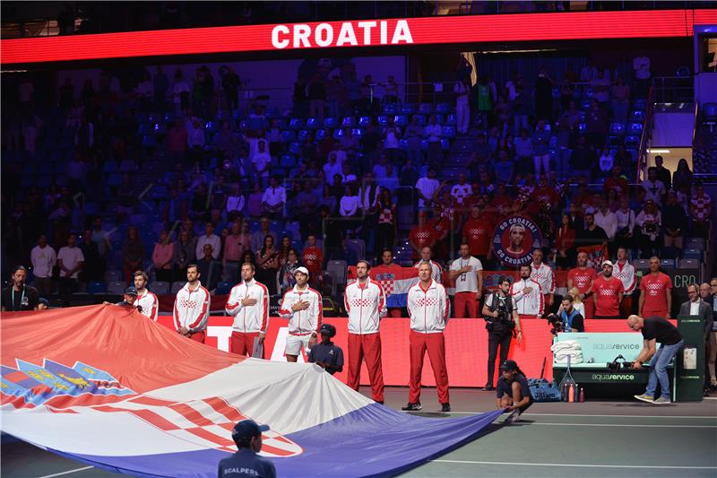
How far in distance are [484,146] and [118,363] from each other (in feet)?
50.4

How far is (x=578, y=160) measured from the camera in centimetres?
2430

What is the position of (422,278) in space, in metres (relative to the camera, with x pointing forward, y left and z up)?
(15.34, -0.97, -0.60)

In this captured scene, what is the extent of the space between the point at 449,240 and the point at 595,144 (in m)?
6.45

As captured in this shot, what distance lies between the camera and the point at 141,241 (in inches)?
931

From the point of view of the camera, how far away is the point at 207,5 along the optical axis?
32688 millimetres

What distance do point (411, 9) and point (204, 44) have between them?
638 centimetres

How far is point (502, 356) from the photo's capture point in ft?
58.1

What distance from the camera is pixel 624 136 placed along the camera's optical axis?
26031 mm

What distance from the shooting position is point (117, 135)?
2988 centimetres

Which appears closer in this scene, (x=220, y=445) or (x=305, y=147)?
(x=220, y=445)

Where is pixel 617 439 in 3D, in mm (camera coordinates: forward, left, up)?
(12234, -3146, -2434)

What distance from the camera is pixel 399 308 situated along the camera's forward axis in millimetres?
19969

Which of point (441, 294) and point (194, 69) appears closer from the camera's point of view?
point (441, 294)

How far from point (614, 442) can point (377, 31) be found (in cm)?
1918

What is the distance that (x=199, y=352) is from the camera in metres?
13.1

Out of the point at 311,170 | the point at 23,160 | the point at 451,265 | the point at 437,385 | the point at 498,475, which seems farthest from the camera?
the point at 23,160

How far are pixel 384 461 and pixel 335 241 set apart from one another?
38.6 ft

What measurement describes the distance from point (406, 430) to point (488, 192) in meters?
11.6

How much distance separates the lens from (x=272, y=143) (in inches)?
1090

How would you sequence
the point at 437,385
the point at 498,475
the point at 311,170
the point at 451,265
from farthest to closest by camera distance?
the point at 311,170 > the point at 451,265 > the point at 437,385 > the point at 498,475

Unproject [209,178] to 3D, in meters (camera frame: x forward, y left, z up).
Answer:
(26.41, 3.90, 1.57)

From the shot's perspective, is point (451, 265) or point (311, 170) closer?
point (451, 265)
